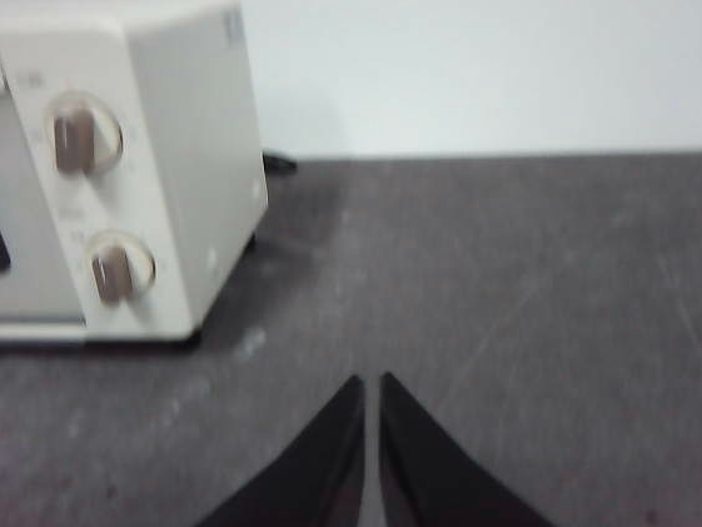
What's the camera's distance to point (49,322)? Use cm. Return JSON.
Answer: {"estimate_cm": 34.5}
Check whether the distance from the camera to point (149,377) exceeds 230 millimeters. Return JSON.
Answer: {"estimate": true}
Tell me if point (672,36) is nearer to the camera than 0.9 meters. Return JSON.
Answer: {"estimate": true}
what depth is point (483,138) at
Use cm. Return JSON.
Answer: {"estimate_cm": 68.8}
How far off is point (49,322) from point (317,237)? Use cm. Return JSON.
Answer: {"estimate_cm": 23.1}
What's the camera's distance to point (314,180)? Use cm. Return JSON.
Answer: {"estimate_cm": 64.1}
